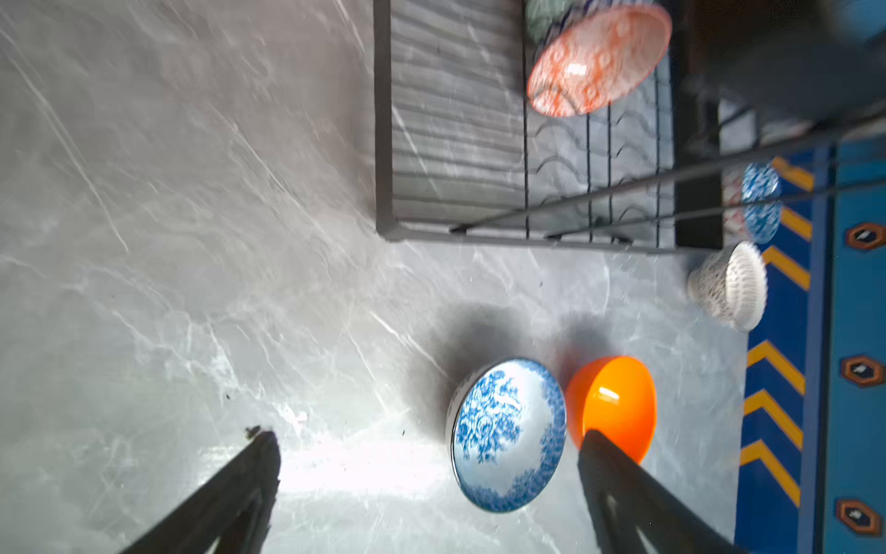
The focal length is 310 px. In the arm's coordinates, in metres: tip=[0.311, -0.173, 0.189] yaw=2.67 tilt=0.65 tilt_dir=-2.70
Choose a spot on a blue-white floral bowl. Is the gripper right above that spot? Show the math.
Blue-white floral bowl: at (505, 420)
Going straight down, the gripper lands at: (336, 346)
Offset right in the picture: about 0.157 m
Offset up in the picture: about -0.077 m
Picture right, in the arm's axes = (cos(yaw), sin(yaw)) = (cos(2.67), sin(2.67)) = (-0.891, 0.454)
Picture up, in the arm's axes = (-sin(yaw), cos(yaw)) = (-0.454, -0.891)
Move = offset right * picture right + offset up * picture up = 0.157 * (-0.891, 0.454) + (-0.077) * (-0.454, -0.891) = (-0.105, 0.140) m
Goal = tip + move = (0.311, -0.173) + (-0.105, 0.140) = (0.206, -0.033) m
Distance to move = sqrt((-0.105)^2 + 0.140^2) = 0.175 m
Lined up (within 0.02 m)? 0.175 >= 0.02, so no
